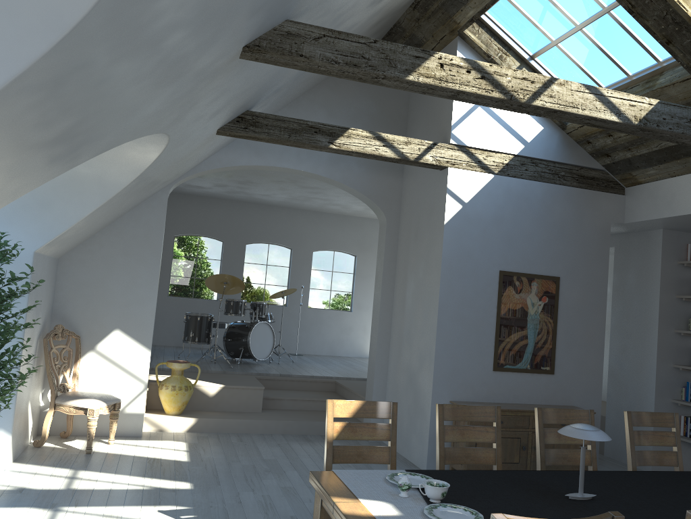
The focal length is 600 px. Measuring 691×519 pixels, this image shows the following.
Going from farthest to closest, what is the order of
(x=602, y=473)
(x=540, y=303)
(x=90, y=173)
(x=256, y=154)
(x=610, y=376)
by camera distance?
(x=610, y=376)
(x=256, y=154)
(x=540, y=303)
(x=90, y=173)
(x=602, y=473)

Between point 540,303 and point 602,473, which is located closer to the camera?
point 602,473

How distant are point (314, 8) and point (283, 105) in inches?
116

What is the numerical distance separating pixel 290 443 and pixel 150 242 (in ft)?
8.85

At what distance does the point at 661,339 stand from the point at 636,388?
0.67 metres

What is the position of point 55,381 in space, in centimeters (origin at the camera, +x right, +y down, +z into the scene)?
(-300, 126, 619)

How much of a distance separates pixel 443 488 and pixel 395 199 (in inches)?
197

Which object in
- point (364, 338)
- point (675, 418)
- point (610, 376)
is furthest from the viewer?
point (364, 338)

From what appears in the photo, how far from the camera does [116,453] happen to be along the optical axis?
5684mm

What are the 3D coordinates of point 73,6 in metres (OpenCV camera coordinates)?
(-0.92, -0.86, 2.03)

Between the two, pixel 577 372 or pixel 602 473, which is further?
pixel 577 372

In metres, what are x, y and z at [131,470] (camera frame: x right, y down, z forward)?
(-1.87, 1.83, 5.22)

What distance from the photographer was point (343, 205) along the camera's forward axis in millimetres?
11328

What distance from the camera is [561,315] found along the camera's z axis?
6.47 m

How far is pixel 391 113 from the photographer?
24.3 ft

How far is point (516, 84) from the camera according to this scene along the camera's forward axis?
418cm

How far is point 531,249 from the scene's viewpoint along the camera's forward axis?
641cm

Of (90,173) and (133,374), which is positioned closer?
(90,173)

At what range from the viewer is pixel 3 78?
212cm

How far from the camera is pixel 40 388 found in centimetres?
600

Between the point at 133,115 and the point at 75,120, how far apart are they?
0.58 metres

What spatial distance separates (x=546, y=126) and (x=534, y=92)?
249cm

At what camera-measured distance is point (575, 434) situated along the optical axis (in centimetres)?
290
